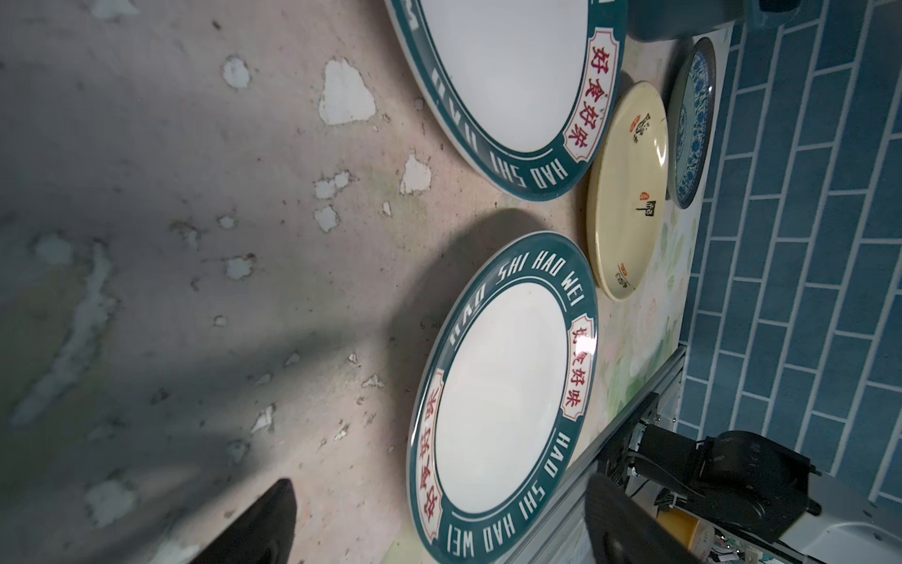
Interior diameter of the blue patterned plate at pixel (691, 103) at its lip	13.5 cm
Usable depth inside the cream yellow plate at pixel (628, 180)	1.5 cm
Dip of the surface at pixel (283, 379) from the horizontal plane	0°
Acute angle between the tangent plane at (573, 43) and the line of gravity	85°
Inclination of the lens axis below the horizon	45°
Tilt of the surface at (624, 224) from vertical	83°
